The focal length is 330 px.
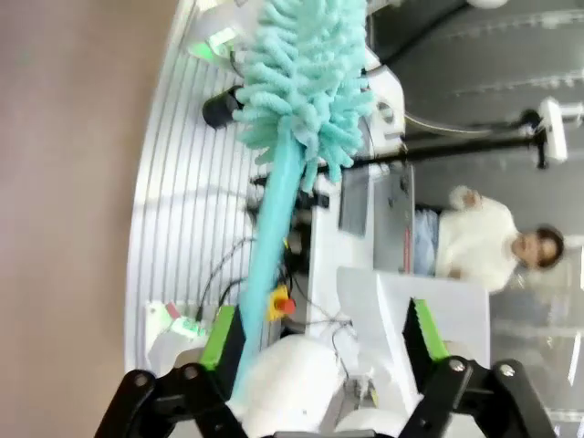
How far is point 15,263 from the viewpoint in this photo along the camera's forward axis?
0.346m

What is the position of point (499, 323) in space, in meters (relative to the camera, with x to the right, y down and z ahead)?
(1.586, 0.761, 2.118)

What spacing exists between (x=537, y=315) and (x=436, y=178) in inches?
52.89

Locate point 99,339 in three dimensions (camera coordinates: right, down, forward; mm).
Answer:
(-302, 181, 435)

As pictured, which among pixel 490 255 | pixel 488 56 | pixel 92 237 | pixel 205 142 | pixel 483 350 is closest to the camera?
pixel 92 237

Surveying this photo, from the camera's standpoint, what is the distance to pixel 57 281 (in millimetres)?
394

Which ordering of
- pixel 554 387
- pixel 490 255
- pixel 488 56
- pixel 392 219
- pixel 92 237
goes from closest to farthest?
pixel 92 237 < pixel 392 219 < pixel 490 255 < pixel 554 387 < pixel 488 56

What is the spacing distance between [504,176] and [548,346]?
1329 mm

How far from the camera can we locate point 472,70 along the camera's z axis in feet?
7.396

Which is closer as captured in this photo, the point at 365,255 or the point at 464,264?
the point at 365,255

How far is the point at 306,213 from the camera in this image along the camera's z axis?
93.4 cm

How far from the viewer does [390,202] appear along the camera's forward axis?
1050 mm

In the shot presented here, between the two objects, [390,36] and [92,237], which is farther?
[390,36]

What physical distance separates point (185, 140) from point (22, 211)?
1.409 feet

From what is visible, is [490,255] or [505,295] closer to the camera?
[490,255]

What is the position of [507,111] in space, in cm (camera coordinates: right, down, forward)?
(163.5, -85.3, 204.8)

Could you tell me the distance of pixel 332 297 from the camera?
919mm

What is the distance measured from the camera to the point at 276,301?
84.5 centimetres

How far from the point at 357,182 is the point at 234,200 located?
1.386ft

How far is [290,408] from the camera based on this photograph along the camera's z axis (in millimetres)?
407

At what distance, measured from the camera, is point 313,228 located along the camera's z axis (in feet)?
3.004

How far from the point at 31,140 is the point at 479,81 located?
2.829m

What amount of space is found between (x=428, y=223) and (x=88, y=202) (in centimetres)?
155.4
